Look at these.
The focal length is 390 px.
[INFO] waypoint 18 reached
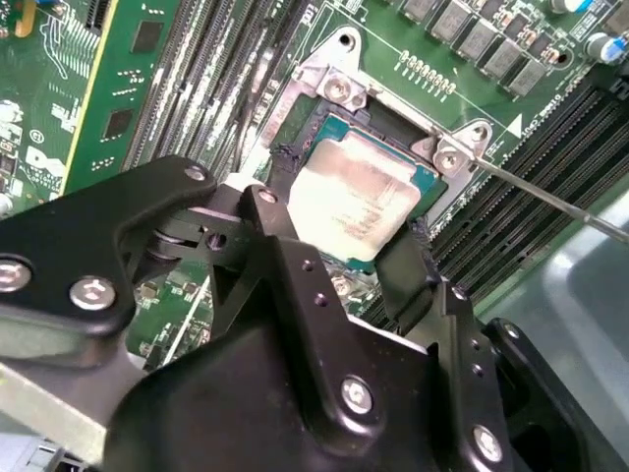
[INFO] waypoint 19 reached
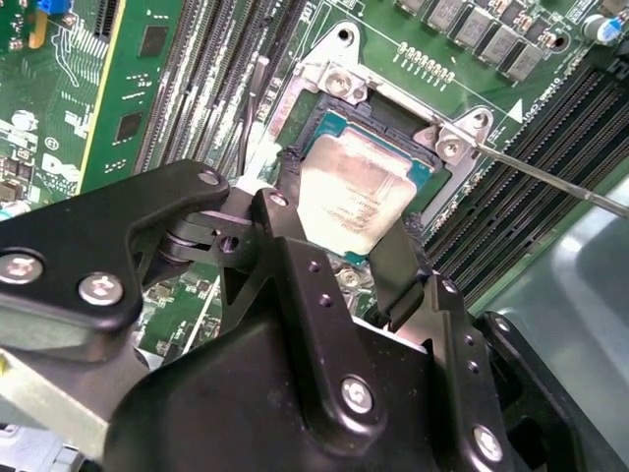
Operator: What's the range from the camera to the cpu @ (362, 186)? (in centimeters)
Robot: 14.6
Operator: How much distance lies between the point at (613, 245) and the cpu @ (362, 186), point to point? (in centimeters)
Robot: 9.8
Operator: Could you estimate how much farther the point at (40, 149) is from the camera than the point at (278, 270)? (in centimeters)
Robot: 6.9
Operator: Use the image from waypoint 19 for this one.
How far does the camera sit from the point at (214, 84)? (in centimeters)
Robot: 13.4
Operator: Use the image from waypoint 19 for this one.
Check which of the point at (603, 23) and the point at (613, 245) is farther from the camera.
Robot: point at (613, 245)
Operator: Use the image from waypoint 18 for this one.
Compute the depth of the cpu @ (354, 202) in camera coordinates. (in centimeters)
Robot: 13.8
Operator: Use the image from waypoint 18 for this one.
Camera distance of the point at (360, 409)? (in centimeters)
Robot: 6.0
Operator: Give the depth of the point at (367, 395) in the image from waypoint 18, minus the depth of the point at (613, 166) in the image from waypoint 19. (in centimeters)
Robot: -8.1
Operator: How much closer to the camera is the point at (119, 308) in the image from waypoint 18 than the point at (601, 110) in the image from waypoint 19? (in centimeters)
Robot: 7.1
